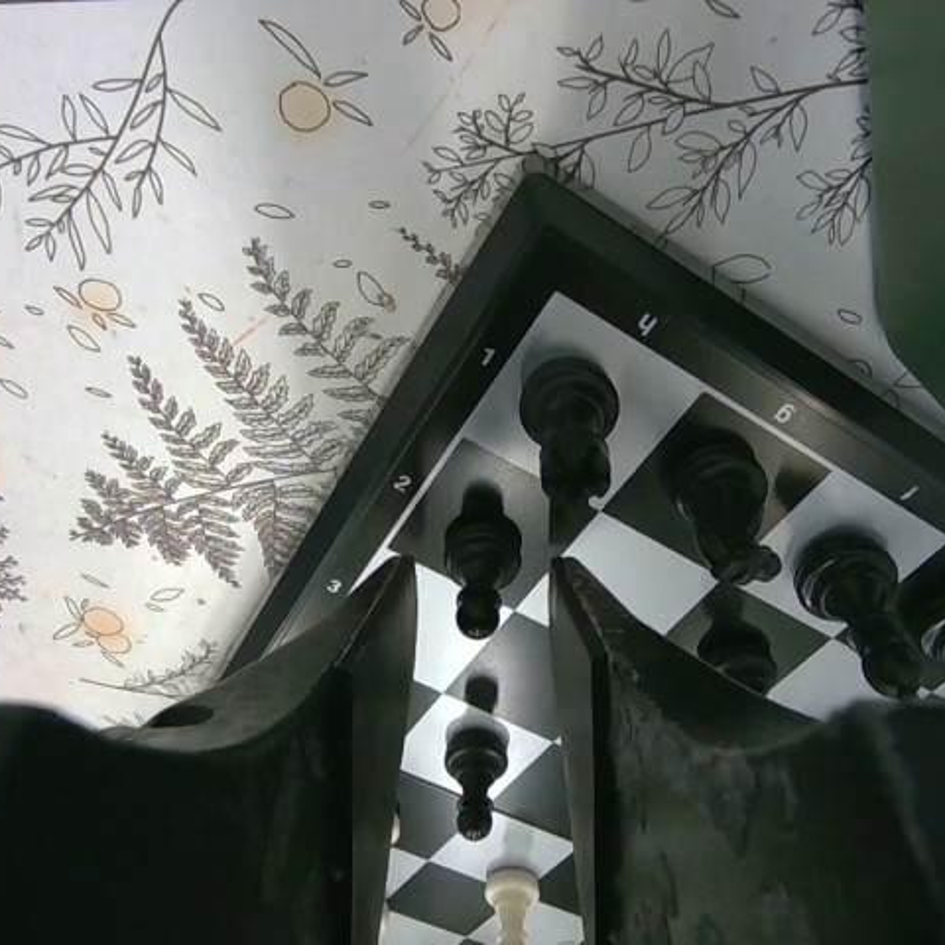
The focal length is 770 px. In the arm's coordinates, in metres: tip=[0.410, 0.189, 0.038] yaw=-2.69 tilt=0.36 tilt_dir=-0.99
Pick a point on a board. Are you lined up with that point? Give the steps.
Board: pixel (560, 280)
Going straight down, the gripper lands at: (477, 581)
Offset right in the picture ≈ 0.015 m
Offset up in the picture ≈ 0.055 m
Picture right, in the arm's axes = (cos(yaw), sin(yaw)) = (cos(-2.69), sin(-2.69)) = (-0.900, -0.436)
Picture up, in the arm's axes = (-sin(yaw), cos(yaw)) = (0.436, -0.900)
Move = offset right · picture right + offset up · picture up = 0.015 · (-0.900, -0.436) + 0.055 · (0.436, -0.900) = (0.010, -0.056) m
New position = tip + move = (0.410, 0.189) + (0.010, -0.056) = (0.420, 0.133) m
Length of the move = √(0.010² + (-0.056)²) = 0.057 m
Lined up (within 0.02 m)? 0.057 ≥ 0.02, so no
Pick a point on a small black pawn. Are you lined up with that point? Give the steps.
Small black pawn: pixel (475, 758)
Going straight down, the gripper lands at: (477, 581)
Offset right in the picture ≈ -0.002 m
Offset up in the picture ≈ -0.061 m
Picture right, in the arm's axes = (cos(yaw), sin(yaw)) = (cos(-2.69), sin(-2.69)) = (-0.900, -0.436)
Picture up, in the arm's axes = (-sin(yaw), cos(yaw)) = (0.436, -0.900)
Move = offset right · picture right + offset up · picture up = -0.002 · (-0.900, -0.436) + (-0.061) · (0.436, -0.900) = (-0.025, 0.056) m
New position = tip + move = (0.410, 0.189) + (-0.025, 0.056) = (0.385, 0.245) m
Length of the move = √((-0.025)² + 0.056²) = 0.061 m
Lined up (within 0.02 m)? 0.061 ≥ 0.02, so no
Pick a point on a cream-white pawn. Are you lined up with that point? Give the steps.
Cream-white pawn: pixel (510, 886)
Going straight down, the gripper lands at: (477, 581)
Offset right in the picture ≈ 0.007 m
Offset up in the picture ≈ -0.120 m
Picture right, in the arm's axes = (cos(yaw), sin(yaw)) = (cos(-2.69), sin(-2.69)) = (-0.900, -0.436)
Picture up, in the arm's axes = (-sin(yaw), cos(yaw)) = (0.436, -0.900)
Move = offset right · picture right + offset up · picture up = 0.007 · (-0.900, -0.436) + (-0.120) · (0.436, -0.900) = (-0.059, 0.105) m
New position = tip + move = (0.410, 0.189) + (-0.059, 0.105) = (0.351, 0.294) m
Length of the move = √((-0.059)² + 0.105²) = 0.120 m
Lined up (within 0.02 m)? 0.120 ≥ 0.02, so no
